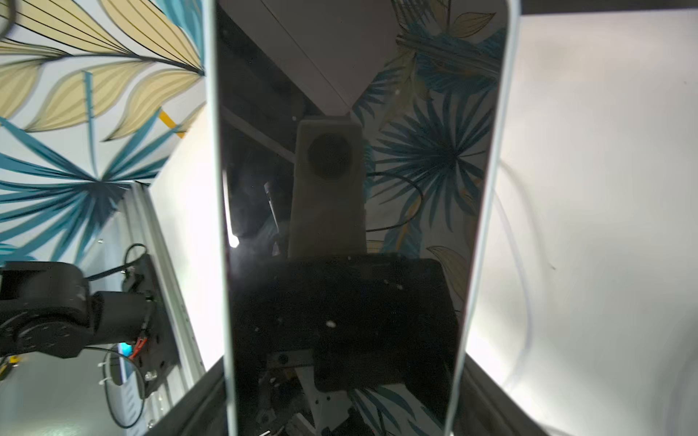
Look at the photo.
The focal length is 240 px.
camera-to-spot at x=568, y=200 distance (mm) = 171
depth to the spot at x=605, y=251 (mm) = 155
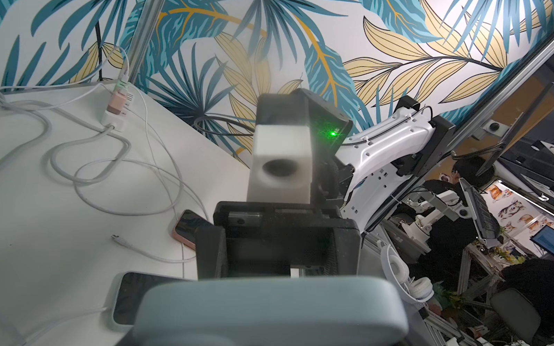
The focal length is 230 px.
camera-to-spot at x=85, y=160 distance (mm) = 435
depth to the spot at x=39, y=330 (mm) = 246
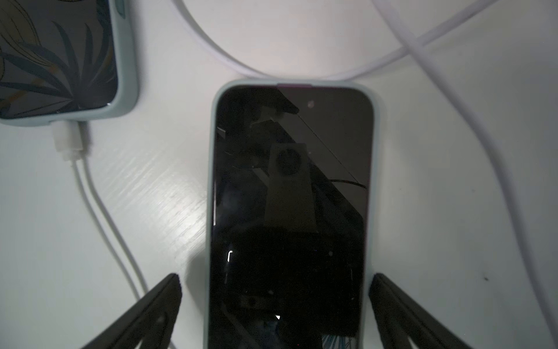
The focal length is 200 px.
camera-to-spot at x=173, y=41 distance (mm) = 99
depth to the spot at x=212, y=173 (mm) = 91
